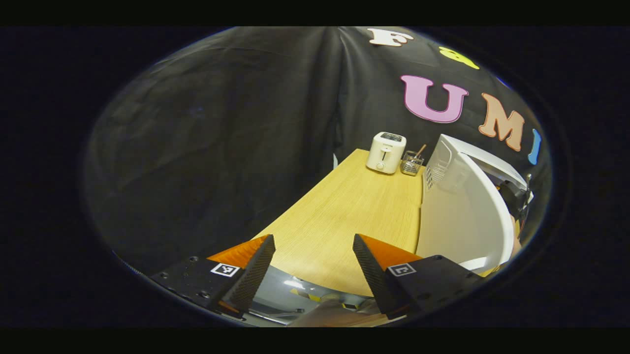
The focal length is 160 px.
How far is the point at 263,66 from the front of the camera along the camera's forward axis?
0.321 meters

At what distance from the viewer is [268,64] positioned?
0.328 m

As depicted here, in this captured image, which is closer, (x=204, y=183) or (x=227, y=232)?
(x=204, y=183)

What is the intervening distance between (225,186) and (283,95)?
36.8cm

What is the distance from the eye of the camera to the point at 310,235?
13.13 inches

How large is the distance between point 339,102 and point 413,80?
0.390 m

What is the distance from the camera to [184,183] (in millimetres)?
298

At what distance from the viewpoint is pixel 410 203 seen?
428 mm

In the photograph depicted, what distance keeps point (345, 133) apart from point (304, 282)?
28.73 inches

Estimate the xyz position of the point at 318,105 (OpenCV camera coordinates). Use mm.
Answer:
(14, -345, 581)

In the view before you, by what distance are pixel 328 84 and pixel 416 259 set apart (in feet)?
2.326

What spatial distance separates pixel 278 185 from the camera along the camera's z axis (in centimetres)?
59.6

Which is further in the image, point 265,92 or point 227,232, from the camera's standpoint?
point 227,232

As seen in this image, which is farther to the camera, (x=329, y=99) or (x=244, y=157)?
(x=329, y=99)

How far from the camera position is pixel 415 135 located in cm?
59.5

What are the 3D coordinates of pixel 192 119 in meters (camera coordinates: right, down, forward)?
(-0.284, -0.160, 0.255)

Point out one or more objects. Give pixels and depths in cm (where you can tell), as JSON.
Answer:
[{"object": "wooden desk", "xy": [344, 216], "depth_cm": 38.7}, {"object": "white microwave oven", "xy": [462, 206]}, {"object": "white toaster", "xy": [386, 152], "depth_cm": 51.1}, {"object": "small clear holder", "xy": [412, 163]}]

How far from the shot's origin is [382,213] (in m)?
0.395
